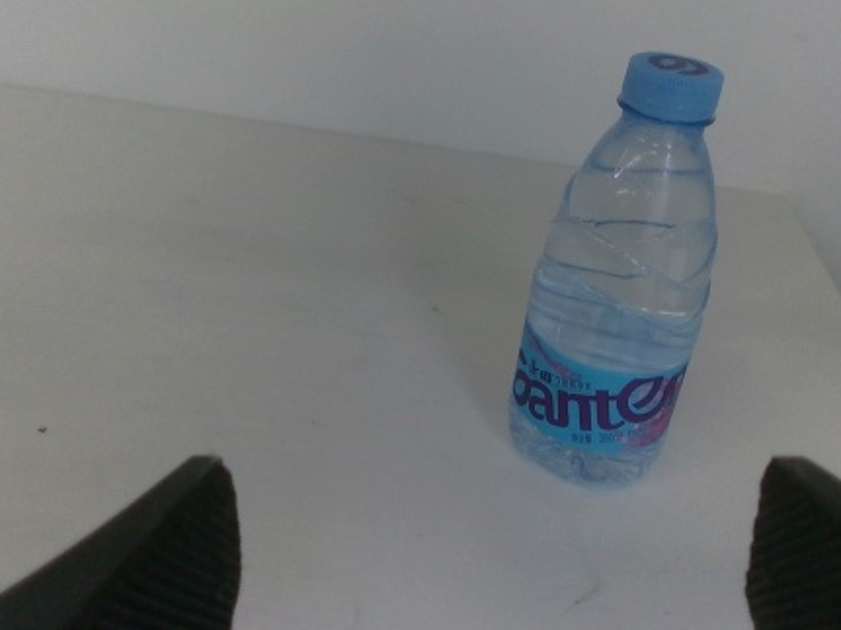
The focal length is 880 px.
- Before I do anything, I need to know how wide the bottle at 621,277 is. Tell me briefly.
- The bottle at 621,277 is approximately 0.059 meters in width.
